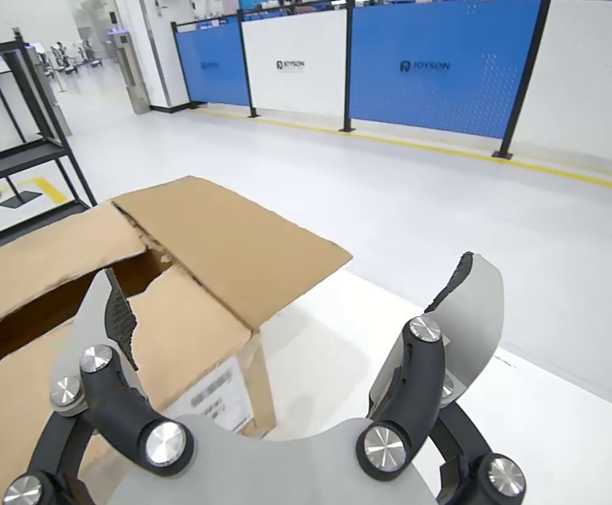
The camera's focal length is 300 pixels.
Q1. Depth to the surface at (x=347, y=359), please. (in m) Leave out the unit.
A1. 0.37

Q2. Judge whether the surface at (x=380, y=336) lies more than 0.25m away from the camera. Reply YES or NO.
A2. YES

Q3. Depth estimate for the surface at (x=554, y=249), please. (in m) Leave out the unit.
A3. 1.49

Q4. What is the distance between the camera and the surface at (x=512, y=234), in m? Leave out the unit.
A4. 1.59

Q5. Quick one: depth of the surface at (x=486, y=61), in m? Leave out the unit.
A5. 2.16

Q6. Distance of the surface at (x=154, y=180) from the lens, in m? Leave out the unit.
A6. 2.31

